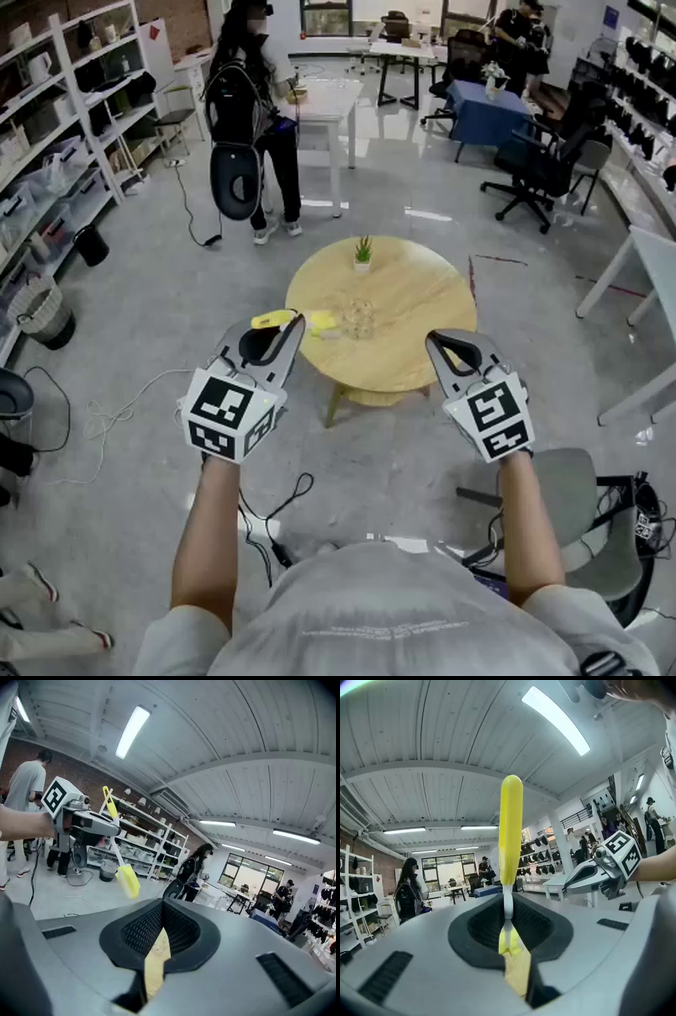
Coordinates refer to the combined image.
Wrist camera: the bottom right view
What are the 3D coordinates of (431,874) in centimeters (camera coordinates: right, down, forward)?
(-433.0, 154.4, 467.4)

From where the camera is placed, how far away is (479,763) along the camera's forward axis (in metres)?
1.29

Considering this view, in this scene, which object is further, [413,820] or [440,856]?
[440,856]

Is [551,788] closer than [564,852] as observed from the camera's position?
Yes

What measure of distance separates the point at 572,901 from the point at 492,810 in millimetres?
3312

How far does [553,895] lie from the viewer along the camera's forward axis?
2.71 m

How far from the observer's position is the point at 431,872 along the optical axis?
184.28 inches

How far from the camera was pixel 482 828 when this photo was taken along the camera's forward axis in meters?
3.00

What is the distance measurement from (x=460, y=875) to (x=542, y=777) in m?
5.86

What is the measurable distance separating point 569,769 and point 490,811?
2385 millimetres

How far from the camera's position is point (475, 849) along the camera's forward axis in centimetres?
536.6

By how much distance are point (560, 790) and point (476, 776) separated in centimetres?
237.4

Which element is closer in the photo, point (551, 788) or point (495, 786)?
point (495, 786)

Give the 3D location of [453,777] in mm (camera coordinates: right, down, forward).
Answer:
(-971, -1279, 1412)

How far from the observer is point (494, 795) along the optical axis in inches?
87.87

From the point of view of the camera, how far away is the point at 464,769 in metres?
1.20

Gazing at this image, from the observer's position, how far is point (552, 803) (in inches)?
116.45

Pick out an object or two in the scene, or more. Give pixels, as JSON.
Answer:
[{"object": "brush", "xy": [511, 831]}]
